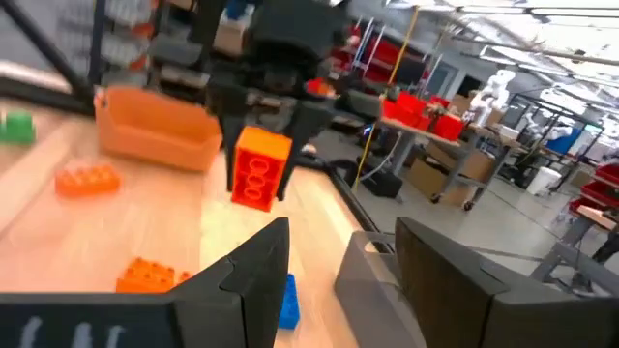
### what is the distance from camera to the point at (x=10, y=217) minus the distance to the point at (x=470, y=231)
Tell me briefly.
Approximately -2.87 m.

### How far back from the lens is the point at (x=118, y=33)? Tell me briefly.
2.12 m, roughly.

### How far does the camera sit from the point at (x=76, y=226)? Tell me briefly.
About 0.35 m from the camera.

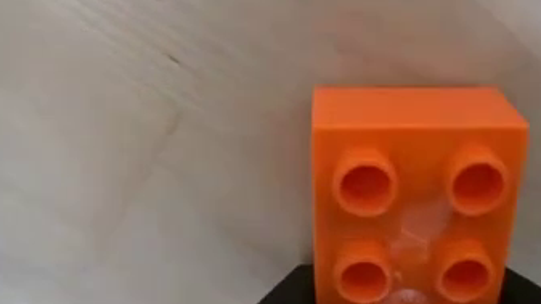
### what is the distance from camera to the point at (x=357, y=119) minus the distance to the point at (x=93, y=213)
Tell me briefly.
Approximately -0.03 m.

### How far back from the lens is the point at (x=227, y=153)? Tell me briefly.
0.10 m, roughly.

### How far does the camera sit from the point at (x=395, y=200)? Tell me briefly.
About 0.08 m from the camera.

